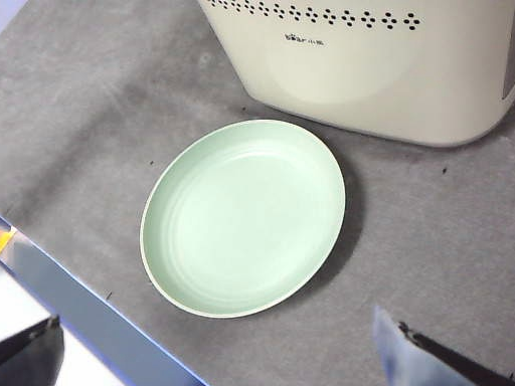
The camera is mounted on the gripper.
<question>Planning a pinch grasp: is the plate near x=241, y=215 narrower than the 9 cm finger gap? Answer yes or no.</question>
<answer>no</answer>
